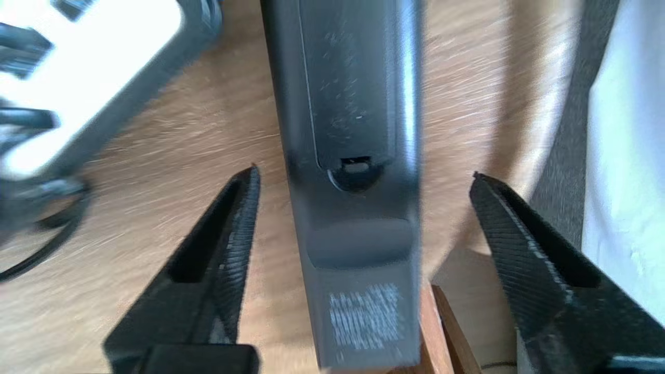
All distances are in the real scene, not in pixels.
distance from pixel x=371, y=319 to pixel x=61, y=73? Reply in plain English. About 113 mm apart.
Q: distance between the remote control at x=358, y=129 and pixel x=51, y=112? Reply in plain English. approx 80 mm
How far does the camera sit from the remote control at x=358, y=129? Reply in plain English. Depth: 94 mm.
